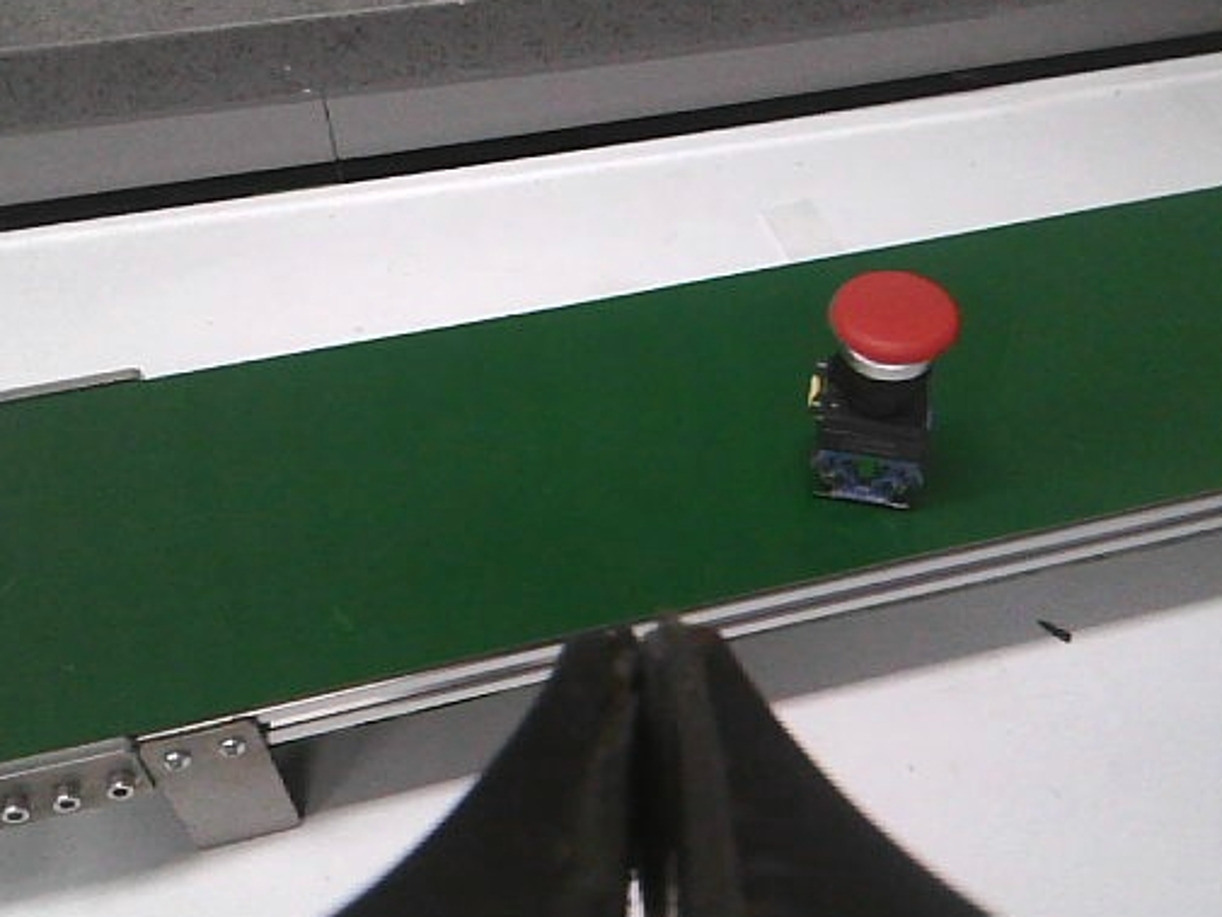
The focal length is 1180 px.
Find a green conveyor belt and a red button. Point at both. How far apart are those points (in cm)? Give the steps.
Green conveyor belt: pixel (158, 555), depth ≈ 38.4 cm
Red button: pixel (894, 318), depth ≈ 35.8 cm
Offset across the image ≈ 24.3 cm
Depth offset = 38.4 − 35.8 = 2.6 cm
Total distance = √(offset across the image² + depth offset²) = √(24.3² + 2.6²) = 24.4 cm
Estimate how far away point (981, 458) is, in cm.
40.7
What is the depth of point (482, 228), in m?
0.601
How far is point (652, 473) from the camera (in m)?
0.405
